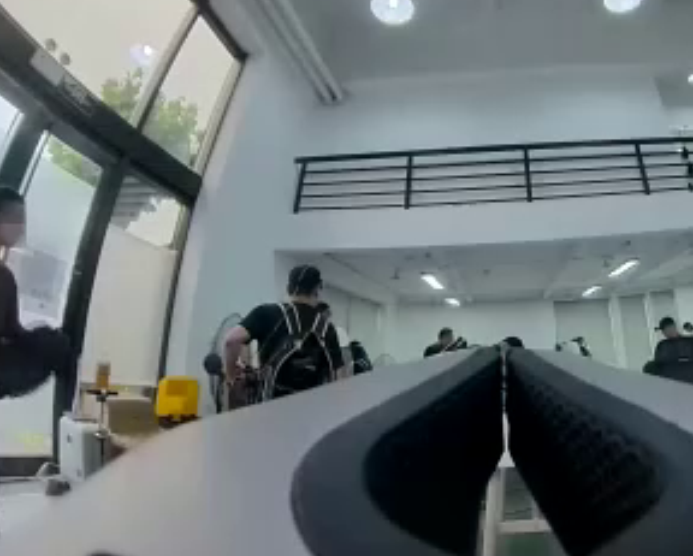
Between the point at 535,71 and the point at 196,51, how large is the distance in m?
4.327

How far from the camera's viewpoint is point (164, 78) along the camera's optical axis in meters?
3.380

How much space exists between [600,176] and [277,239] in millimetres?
4163

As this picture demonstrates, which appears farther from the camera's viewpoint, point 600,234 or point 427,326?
point 427,326

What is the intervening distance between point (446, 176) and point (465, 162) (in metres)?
0.308

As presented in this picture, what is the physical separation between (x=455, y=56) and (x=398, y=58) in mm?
894

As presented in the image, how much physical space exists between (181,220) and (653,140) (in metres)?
5.593

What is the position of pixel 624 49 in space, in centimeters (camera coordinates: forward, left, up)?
(342.1, -379.7, 319.8)

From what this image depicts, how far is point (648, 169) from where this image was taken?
3266 millimetres

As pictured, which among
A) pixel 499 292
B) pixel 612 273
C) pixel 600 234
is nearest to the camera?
pixel 600 234

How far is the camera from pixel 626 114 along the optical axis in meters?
3.453

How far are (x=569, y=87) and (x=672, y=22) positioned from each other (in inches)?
92.57

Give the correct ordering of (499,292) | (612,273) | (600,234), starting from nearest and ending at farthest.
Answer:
(600,234) < (612,273) < (499,292)

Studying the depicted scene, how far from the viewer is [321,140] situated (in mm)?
5097

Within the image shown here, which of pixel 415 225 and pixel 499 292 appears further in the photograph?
pixel 499 292

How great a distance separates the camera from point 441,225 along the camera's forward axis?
4.159m

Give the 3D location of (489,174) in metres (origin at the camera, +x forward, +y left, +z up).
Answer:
(4.097, -1.695, 1.232)

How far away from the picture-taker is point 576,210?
3.536 meters

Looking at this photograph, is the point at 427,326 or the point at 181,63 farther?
the point at 427,326

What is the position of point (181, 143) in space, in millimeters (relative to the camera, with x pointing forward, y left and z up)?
(3796, 1780, 1275)

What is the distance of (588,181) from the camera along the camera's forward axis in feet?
11.758

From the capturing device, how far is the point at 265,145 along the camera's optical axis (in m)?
4.504

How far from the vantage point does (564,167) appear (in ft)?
12.216
